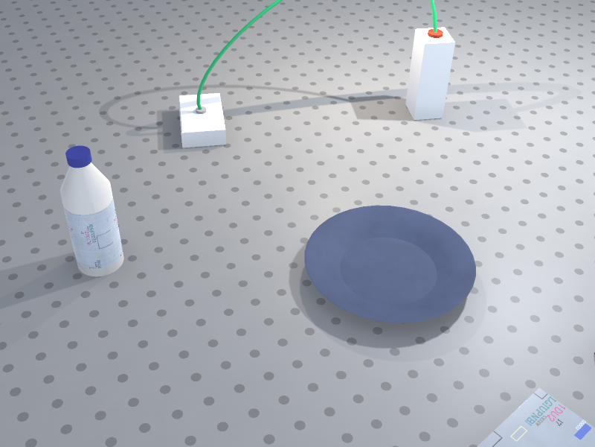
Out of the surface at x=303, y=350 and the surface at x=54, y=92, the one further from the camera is the surface at x=54, y=92.
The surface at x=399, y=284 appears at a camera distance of 101.0 cm.
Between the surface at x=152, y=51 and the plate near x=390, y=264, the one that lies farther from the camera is the surface at x=152, y=51.
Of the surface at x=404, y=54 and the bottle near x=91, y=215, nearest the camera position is the bottle near x=91, y=215.
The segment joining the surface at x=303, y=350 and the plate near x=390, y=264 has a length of 19.8 cm.
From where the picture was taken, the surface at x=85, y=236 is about 96.8 cm away.
